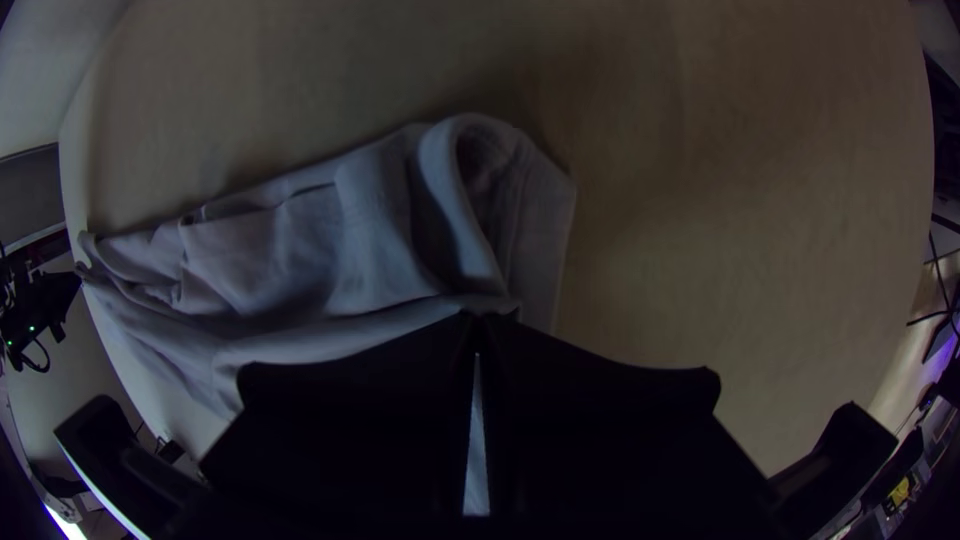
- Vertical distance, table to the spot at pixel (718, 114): 0.0 centimeters.
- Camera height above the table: 12.1 centimeters.
